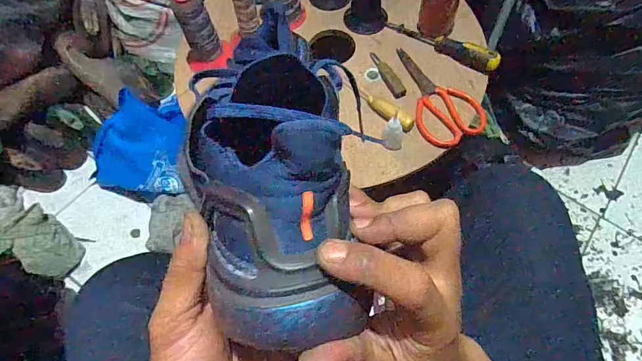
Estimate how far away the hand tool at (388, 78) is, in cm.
67.5
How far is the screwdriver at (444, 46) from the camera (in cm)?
69.6
